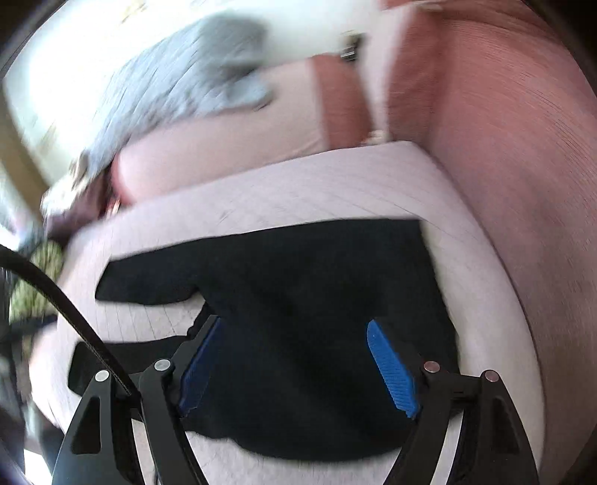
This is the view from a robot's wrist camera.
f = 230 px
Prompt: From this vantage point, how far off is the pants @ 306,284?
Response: 26.8 centimetres.

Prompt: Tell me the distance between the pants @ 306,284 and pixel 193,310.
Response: 15.2 centimetres.

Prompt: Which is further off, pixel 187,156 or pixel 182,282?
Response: Pixel 187,156.

